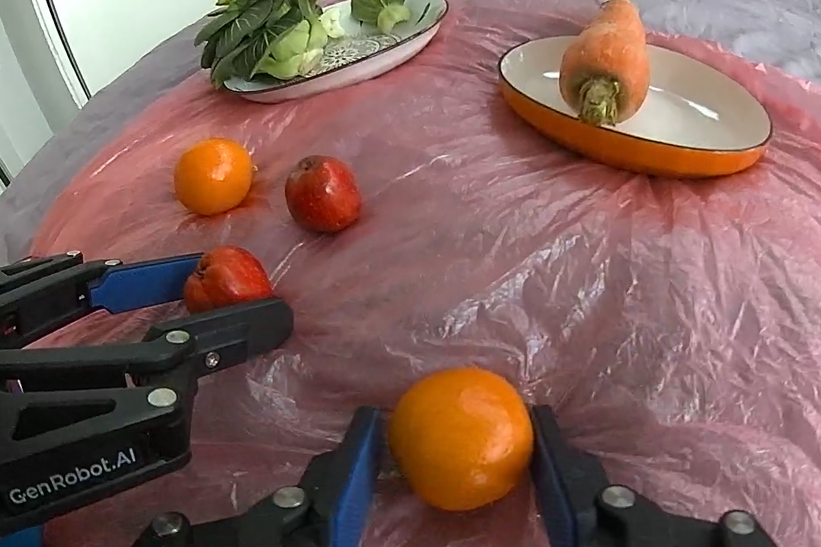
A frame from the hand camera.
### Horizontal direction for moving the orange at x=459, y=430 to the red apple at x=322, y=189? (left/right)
Left.

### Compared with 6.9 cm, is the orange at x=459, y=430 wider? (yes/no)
No.

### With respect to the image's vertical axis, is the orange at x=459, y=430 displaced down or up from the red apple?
Down.

